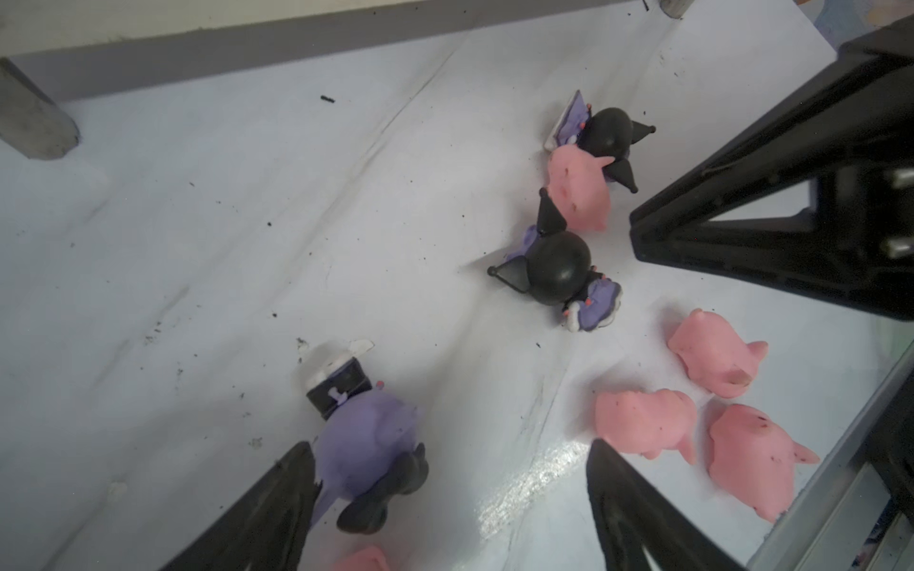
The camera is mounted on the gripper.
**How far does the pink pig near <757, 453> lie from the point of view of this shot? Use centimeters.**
roughly 15.6 centimeters

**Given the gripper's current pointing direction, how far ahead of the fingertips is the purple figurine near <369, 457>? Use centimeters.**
roughly 0.9 centimeters

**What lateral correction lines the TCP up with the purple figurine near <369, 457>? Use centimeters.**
left 2.7 centimeters

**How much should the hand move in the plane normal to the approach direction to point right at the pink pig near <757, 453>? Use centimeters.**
right 15.0 centimeters, down 5.4 centimeters

